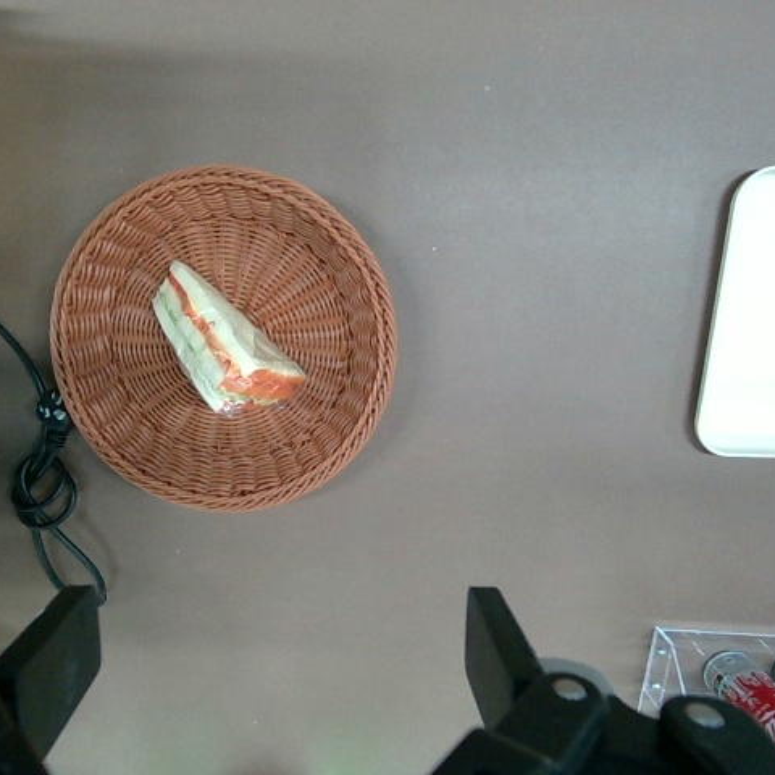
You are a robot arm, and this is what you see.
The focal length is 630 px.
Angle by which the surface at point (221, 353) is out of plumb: 47°
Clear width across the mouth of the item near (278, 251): 27 cm
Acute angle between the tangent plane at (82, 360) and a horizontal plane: 60°
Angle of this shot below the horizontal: 78°
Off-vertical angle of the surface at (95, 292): 30°
